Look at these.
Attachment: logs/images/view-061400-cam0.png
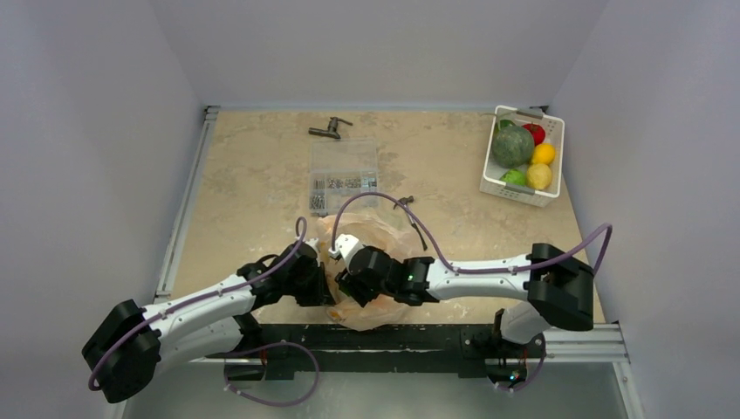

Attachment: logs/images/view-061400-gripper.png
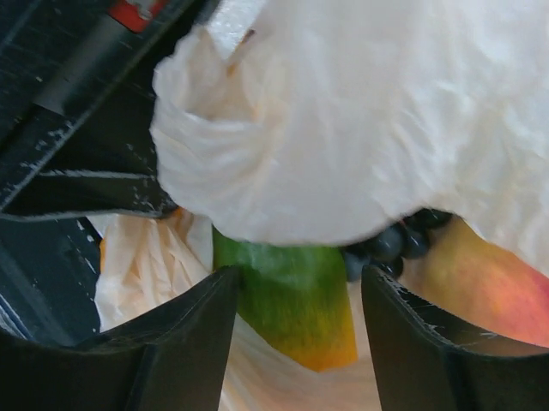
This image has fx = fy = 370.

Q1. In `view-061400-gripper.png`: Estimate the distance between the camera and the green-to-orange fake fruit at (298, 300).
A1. about 13.6 centimeters

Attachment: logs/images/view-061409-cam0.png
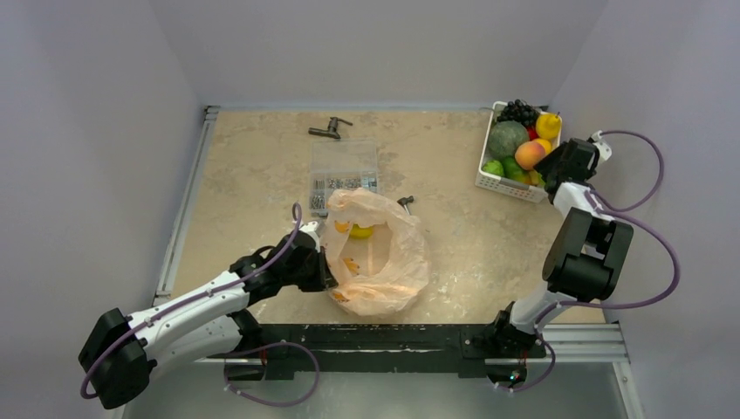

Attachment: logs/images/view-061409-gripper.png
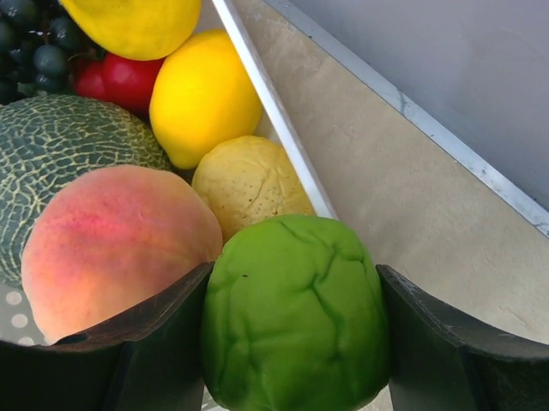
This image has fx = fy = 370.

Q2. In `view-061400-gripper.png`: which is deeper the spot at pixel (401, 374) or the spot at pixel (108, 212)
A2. the spot at pixel (108, 212)

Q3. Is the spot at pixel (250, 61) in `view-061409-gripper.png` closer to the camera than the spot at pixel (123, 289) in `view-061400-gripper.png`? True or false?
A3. false

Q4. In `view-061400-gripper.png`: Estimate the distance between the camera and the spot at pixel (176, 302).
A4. about 10.2 centimeters

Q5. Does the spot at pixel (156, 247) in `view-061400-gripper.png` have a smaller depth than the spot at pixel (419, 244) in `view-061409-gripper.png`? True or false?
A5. true

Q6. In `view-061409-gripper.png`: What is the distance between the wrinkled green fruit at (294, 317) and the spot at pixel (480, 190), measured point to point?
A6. about 17.4 centimeters

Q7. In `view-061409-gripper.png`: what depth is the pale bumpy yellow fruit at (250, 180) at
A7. about 19.8 centimeters

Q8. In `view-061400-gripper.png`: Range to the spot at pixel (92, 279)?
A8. about 20.7 centimeters

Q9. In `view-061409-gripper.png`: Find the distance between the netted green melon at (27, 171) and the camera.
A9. about 18.1 centimeters

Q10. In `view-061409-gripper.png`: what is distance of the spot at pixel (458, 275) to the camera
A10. about 21.5 centimeters

